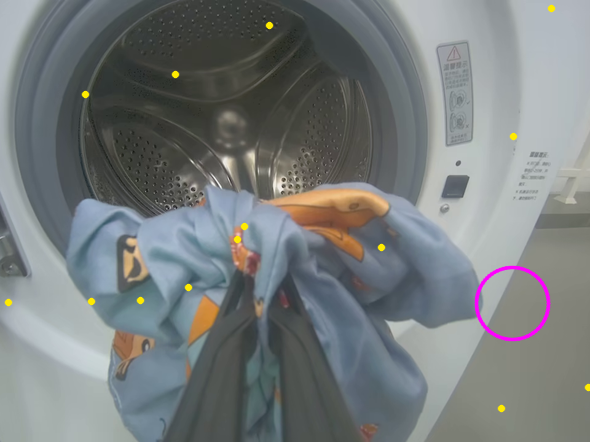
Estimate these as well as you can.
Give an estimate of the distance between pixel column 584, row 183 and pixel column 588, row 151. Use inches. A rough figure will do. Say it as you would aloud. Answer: Six inches.
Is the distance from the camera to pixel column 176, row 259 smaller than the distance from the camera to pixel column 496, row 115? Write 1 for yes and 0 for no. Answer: 1
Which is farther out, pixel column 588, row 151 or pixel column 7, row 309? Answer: Pixel column 588, row 151.
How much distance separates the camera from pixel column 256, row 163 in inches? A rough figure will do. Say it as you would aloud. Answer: Twenty-three inches.
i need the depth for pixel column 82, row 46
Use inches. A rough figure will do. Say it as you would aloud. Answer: Seven inches.
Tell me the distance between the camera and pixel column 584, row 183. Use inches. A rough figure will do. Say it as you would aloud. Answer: Fifty-five inches.
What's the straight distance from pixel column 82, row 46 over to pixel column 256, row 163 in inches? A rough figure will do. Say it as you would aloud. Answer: Sixteen inches.
